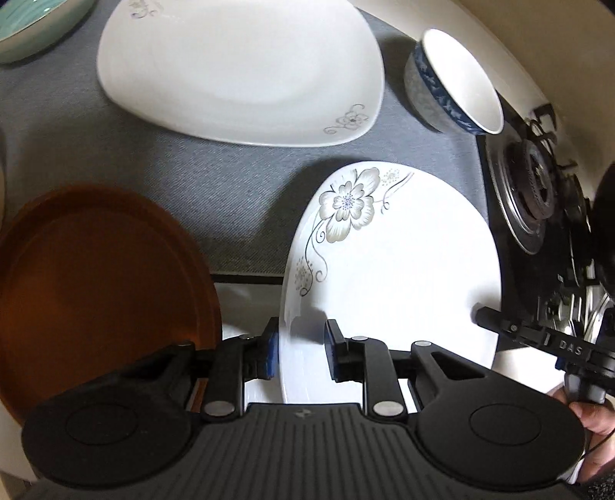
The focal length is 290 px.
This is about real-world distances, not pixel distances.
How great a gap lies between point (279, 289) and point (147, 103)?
0.395ft

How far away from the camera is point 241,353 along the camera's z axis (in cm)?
9.0

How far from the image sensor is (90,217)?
0.109 m

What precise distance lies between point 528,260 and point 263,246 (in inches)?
14.06

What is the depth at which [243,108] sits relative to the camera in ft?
0.473

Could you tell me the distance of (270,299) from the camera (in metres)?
0.146

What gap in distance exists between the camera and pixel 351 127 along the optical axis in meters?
0.158

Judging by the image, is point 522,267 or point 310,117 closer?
point 310,117

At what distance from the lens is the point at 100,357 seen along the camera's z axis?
0.107m

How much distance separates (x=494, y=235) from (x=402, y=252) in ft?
0.510

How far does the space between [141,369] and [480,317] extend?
0.245 m

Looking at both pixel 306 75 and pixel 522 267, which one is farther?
pixel 522 267

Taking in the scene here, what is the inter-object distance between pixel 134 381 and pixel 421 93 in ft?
0.830

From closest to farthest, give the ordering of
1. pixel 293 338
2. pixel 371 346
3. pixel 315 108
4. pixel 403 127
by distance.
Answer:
pixel 371 346
pixel 293 338
pixel 315 108
pixel 403 127

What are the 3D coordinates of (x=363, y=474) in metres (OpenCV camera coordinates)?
(0.011, 0.039, 0.039)

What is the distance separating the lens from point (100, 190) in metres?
0.106

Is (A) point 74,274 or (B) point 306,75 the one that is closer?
(A) point 74,274

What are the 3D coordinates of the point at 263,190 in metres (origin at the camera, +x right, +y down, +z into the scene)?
(-0.022, -0.036, 0.148)

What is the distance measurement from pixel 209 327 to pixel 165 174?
7.9 centimetres

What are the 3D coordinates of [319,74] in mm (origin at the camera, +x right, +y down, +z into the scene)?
(10, -125, 165)

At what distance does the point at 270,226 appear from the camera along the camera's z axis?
149mm

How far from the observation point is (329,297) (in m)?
0.156

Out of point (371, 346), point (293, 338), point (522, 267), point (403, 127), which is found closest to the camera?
point (371, 346)
